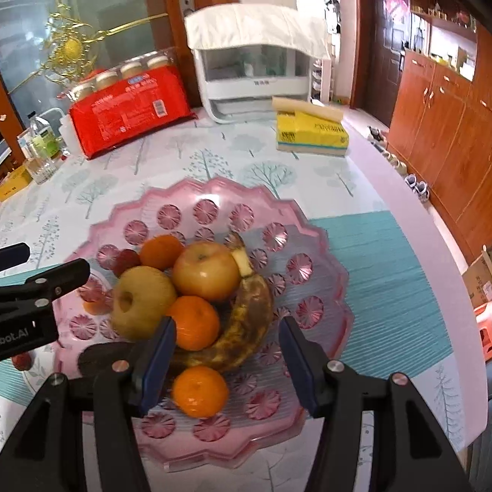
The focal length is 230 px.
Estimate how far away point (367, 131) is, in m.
1.842
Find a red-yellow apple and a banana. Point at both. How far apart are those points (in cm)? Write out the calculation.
Red-yellow apple: pixel (206, 270), depth ~ 19.3 cm
Banana: pixel (250, 320), depth ~ 18.1 cm
Gap across the image ~ 5.3 cm
Depth gap = 19.3 - 18.1 = 1.2 cm
Straight-line distance = sqrt(gap across the image**2 + depth gap**2) = sqrt(5.3**2 + 1.2**2) = 5.4 cm
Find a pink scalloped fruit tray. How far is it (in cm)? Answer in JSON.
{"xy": [288, 250], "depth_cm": 21.7}
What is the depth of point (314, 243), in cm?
19.6
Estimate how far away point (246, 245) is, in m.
0.246
